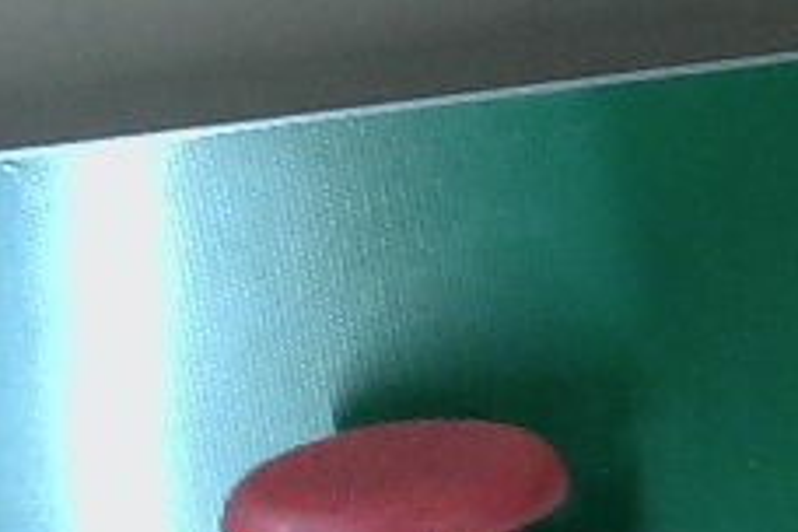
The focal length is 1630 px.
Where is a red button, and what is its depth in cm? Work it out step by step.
Pixel: (386, 512)
Edge pixels: (225, 509), (551, 509)
Size in the image = 551 − 225 = 326 px
Actual size ≈ 3.7 cm
Distance = focal length × actual size ÷ size in the image = 1630 × 3.7 ÷ 326 = 18.5 cm
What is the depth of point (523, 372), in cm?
20.3
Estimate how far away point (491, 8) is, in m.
0.266
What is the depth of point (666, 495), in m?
0.202
